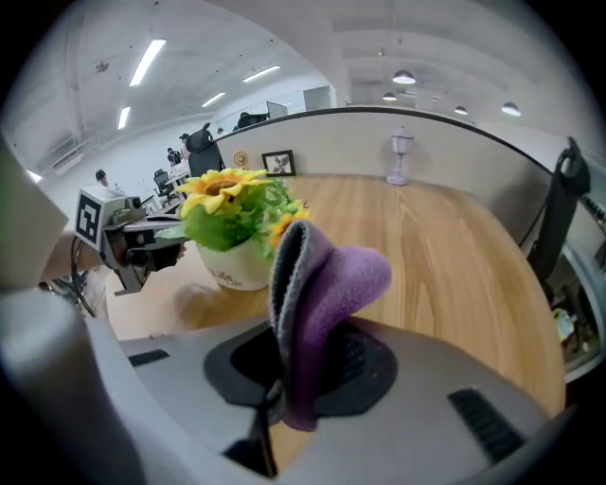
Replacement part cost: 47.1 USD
Q1. camera to the small white lamp near (400, 157) distance pls
Give it in inches.
A1. 15.1

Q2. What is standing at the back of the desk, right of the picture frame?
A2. A small lantern-style lamp

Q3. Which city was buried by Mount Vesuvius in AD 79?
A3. Pompeii was buried by the eruption of Mount Vesuvius in AD 79.

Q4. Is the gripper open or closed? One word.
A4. Closed

Q5. How far off is the white pot near (233, 265) from whoever took this picture (inches)?
A5. 6.4

Q6. What's the range from the camera to the folded purple cloth near (327, 285) (inches)?
A6. 2.9

Q7. Give me the direct distance from the surface at (243, 283) to the surface at (320, 318). Give it in inches.
A7. 5.9

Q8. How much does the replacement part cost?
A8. The replacement part costs 47.1 USD.

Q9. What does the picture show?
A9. A gripper holds a cloth over a wooden desk with potted flowers and a small lantern-style lamp in an office.

